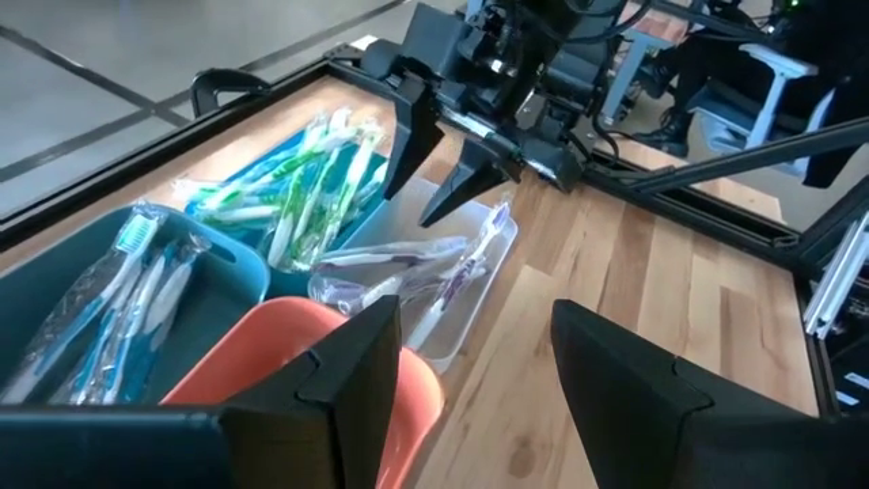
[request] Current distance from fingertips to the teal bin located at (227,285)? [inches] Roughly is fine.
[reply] Distance is 13 in.
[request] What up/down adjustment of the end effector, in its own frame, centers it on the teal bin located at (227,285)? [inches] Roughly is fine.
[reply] The gripper should go 4 in down.
